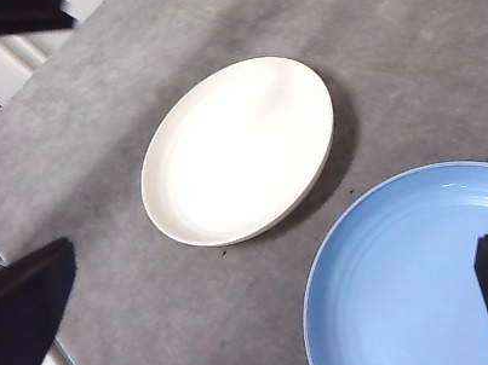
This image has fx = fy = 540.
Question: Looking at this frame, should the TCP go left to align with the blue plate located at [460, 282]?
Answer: No.

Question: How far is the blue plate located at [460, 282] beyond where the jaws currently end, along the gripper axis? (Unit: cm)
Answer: Close to 19.3 cm.

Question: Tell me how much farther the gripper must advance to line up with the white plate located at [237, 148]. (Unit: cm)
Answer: 37.3 cm in the pointing direction.

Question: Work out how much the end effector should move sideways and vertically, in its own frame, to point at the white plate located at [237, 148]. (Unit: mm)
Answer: The sideways and vertical offset from the gripper's axis to the white plate located at [237, 148] is 35 mm left and 139 mm down.

